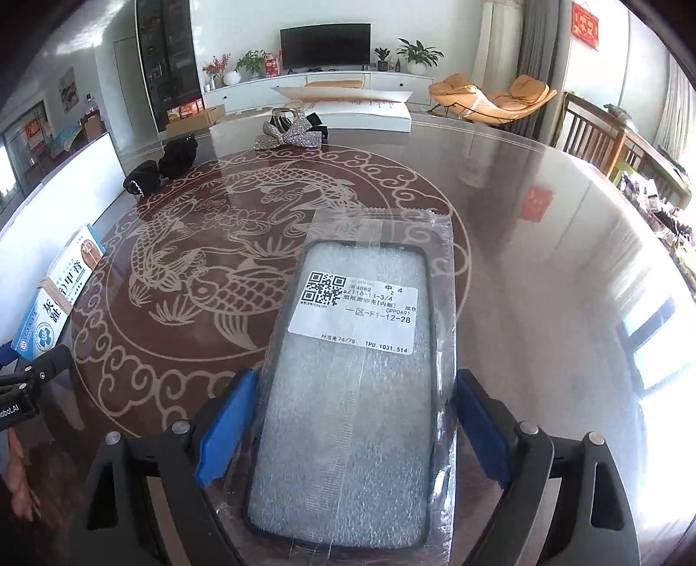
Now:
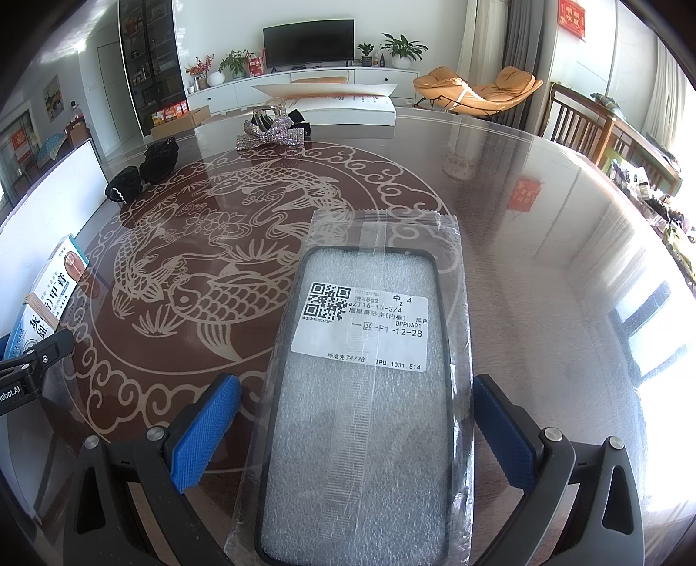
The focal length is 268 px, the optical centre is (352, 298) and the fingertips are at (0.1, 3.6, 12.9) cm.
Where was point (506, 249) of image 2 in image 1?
[517, 259]
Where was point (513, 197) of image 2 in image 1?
[525, 207]
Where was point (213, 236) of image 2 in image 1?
[232, 232]
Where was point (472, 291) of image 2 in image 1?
[481, 300]
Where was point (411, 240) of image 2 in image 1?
[421, 242]
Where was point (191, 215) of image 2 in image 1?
[210, 210]
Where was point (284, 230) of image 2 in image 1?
[301, 229]
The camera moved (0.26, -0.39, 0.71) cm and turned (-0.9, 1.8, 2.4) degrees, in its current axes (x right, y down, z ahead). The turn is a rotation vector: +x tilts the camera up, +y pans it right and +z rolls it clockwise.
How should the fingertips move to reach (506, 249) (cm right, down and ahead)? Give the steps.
In image 1: (517, 259)
Lens distortion: too large to triangulate
Depth ≈ 16.9 cm
Right of the camera ≈ 11.2 cm
Down from the camera ≈ -3.6 cm
Offset = (right, down, depth) - fingertips = (11.2, -3.6, 16.9) - (0.1, 3.6, 12.9) = (11.1, -7.2, 4.0) cm
Would the fingertips close on that exact spot? no
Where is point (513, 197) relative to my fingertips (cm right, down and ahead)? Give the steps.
In image 1: (525, 207)
Lens distortion: too large to triangulate
Depth ≈ 21.4 cm
Right of the camera ≈ 15.7 cm
Down from the camera ≈ -9.9 cm
Offset = (right, down, depth) - fingertips = (15.7, -9.9, 21.4) - (0.1, 3.6, 12.9) = (15.6, -13.5, 8.5) cm
Would the fingertips close on that exact spot? no
